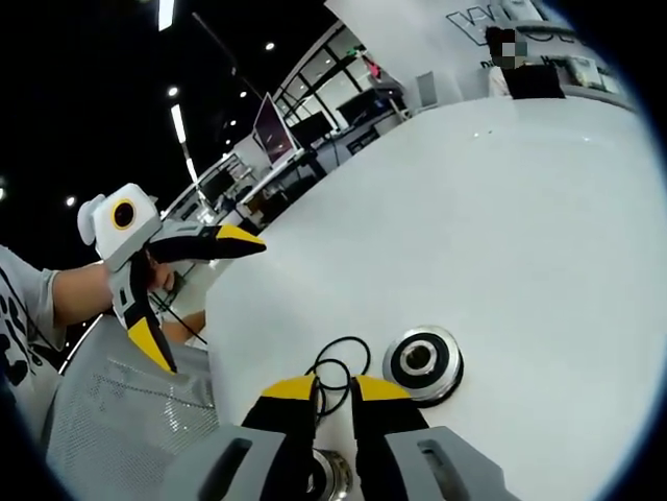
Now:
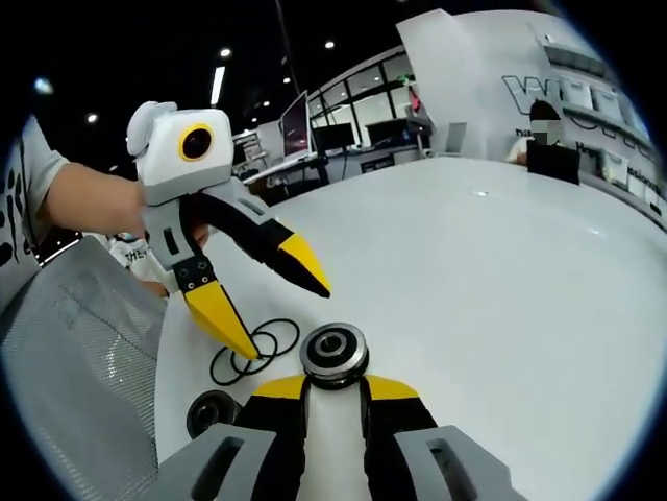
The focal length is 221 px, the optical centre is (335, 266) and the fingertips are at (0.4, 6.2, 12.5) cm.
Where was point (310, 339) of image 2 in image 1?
[390, 357]
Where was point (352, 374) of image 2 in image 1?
[452, 383]
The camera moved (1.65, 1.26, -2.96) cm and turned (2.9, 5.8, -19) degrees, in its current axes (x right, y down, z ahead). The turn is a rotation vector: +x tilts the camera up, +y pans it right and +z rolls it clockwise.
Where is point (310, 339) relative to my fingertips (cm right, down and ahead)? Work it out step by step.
Same point in image 1: (390, 357)
Lens distortion: too large to triangulate
Depth by eye ≈ 13.7 cm
Right of the camera ≈ -1.7 cm
Down from the camera ≈ 4.8 cm
Offset = (right, down, depth) - fingertips = (-1.7, 4.8, 13.7) - (0.4, 6.2, 12.5) = (-2.1, -1.4, 1.2) cm
Between the fingers? maybe
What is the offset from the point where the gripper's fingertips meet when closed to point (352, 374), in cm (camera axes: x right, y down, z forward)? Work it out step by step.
Same point in image 1: (452, 383)
Lens distortion: too large to triangulate
Depth by eye ≈ 11.7 cm
Right of the camera ≈ 1.0 cm
Down from the camera ≈ 6.3 cm
Offset = (right, down, depth) - fingertips = (1.0, 6.3, 11.7) - (0.4, 6.2, 12.5) = (0.6, 0.1, -0.8) cm
Between the fingers? yes
